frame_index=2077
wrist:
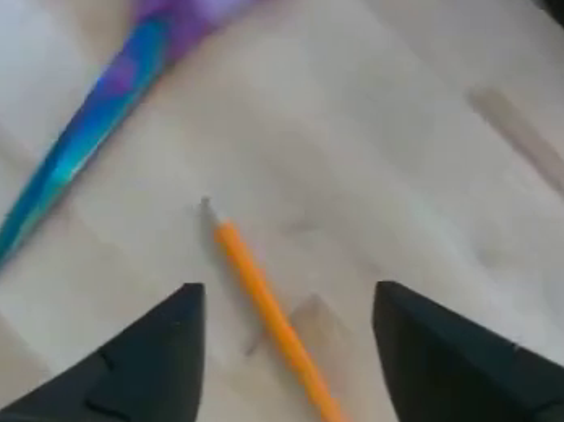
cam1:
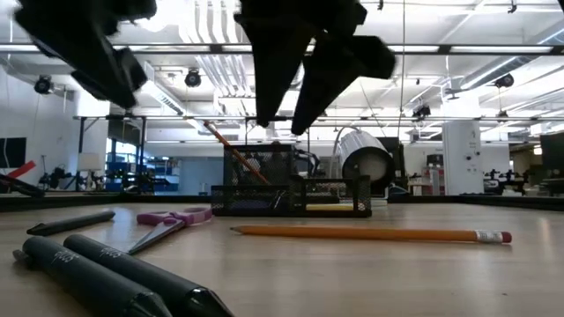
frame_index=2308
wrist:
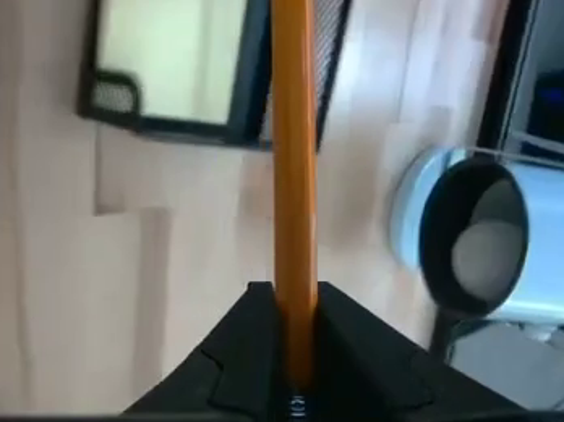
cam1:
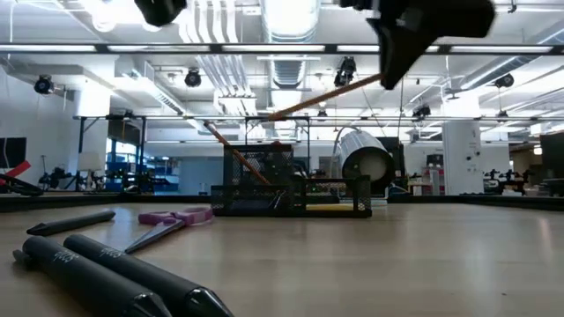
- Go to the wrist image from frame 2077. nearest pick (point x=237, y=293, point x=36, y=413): point x=36, y=413
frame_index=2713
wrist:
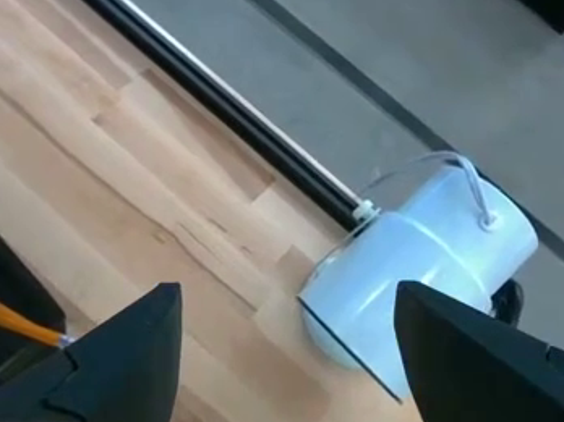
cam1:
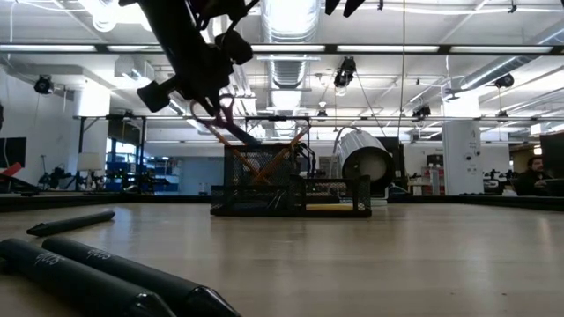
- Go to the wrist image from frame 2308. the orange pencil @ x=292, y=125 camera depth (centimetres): 9
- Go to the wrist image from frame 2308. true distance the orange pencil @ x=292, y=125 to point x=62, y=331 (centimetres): 20
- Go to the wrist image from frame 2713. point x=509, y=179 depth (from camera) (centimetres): 198
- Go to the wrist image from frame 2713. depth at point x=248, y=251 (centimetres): 48
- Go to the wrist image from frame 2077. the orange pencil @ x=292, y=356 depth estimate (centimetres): 18
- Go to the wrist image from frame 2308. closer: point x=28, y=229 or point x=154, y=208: point x=28, y=229
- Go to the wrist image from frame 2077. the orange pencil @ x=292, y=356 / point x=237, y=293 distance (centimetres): 3
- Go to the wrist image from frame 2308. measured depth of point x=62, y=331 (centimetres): 25
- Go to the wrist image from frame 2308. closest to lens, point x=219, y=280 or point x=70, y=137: point x=70, y=137
